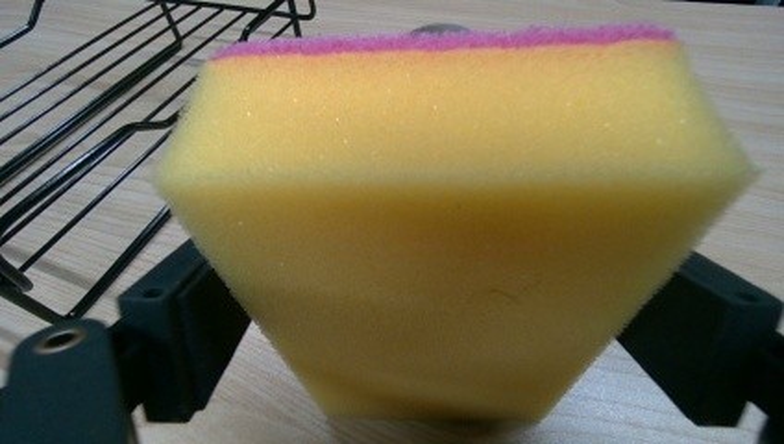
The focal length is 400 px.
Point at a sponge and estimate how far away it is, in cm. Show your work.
Position in the image: (444, 195)
Opposite edges: (195, 238), (718, 215)
Size in pixels = √((718 - 195)² + (238 - 215)²) = 524 px
True size ≈ 6.5 cm
Depth = focal length × true size / size in pixels = 400 × 6.5 / 524 = 5.0 cm
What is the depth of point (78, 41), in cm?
31.0
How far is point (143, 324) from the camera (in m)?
0.07
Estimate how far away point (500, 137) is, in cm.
4.8
